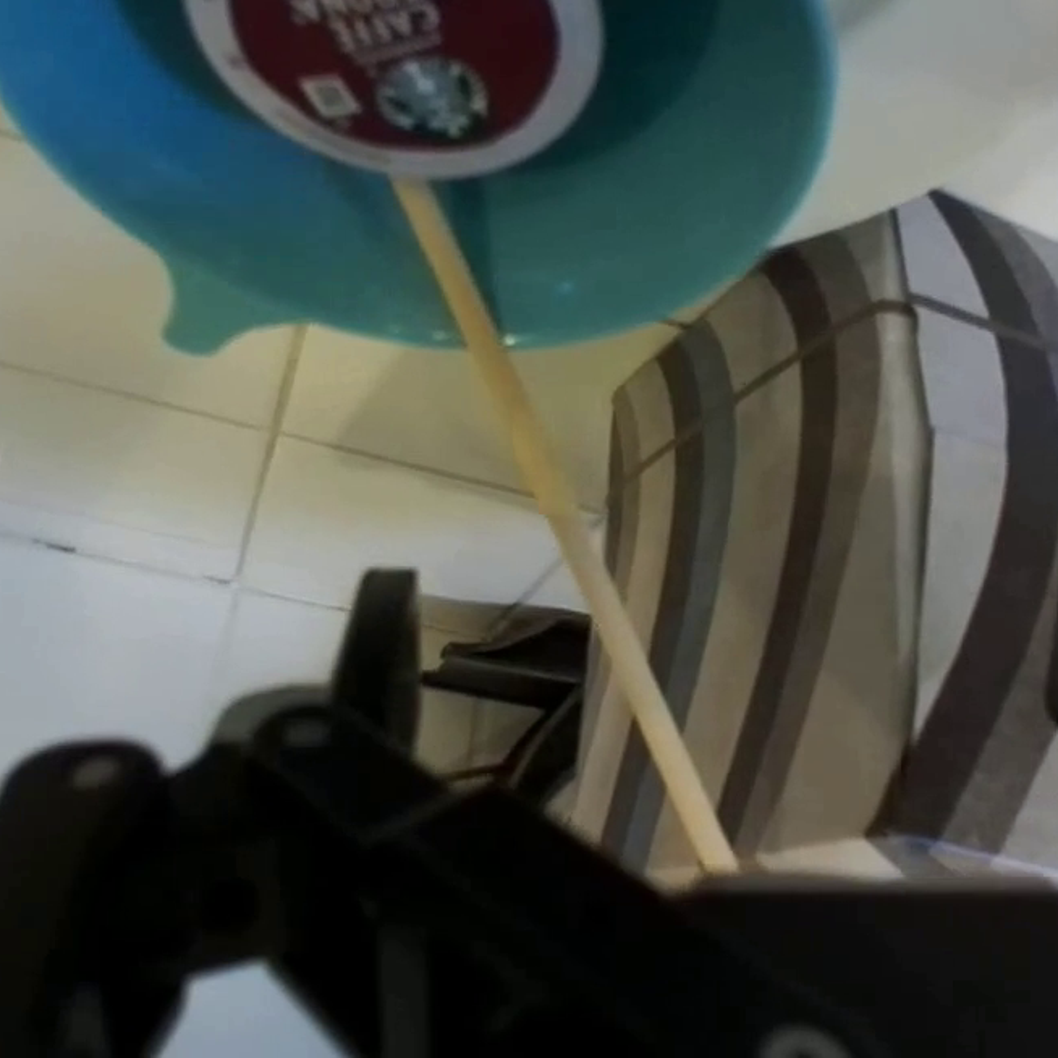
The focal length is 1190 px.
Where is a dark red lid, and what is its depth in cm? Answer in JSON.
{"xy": [400, 41], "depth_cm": 14.0}
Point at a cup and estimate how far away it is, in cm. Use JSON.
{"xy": [651, 240], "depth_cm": 16.2}
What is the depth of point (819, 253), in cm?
24.1
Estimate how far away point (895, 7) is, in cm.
18.1
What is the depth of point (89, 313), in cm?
31.7
